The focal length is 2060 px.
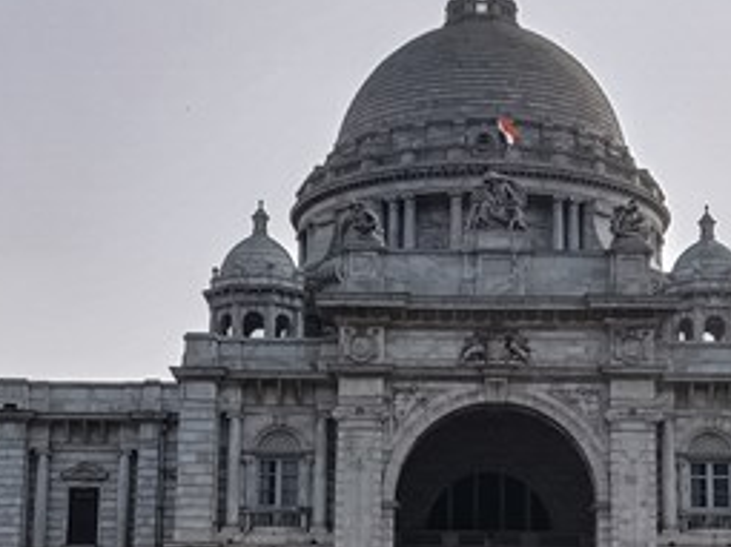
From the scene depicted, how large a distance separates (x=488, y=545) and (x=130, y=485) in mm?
10048

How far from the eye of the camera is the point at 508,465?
57885 millimetres

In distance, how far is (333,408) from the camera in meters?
52.2

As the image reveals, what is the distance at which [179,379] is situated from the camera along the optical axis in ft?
173

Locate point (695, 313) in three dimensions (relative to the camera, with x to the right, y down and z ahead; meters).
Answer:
(11.07, 1.34, 68.49)

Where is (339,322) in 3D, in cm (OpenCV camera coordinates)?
(-64, 123, 5170)

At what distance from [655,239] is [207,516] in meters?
26.3

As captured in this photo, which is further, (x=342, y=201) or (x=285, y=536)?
(x=342, y=201)

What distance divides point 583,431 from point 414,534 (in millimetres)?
8136

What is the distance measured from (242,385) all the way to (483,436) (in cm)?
811

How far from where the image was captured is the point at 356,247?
5215 centimetres

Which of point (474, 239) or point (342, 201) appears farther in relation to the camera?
point (342, 201)

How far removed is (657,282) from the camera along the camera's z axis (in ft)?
180

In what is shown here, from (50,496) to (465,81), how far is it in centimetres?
2234

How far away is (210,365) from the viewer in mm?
52465

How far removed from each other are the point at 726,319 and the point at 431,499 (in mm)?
15839

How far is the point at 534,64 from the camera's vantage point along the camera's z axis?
236ft

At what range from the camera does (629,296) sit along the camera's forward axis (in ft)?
167

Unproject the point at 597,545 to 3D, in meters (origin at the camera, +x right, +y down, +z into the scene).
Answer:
(5.81, 6.82, 51.01)

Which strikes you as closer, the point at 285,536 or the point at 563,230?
the point at 285,536

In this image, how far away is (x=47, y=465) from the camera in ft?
188
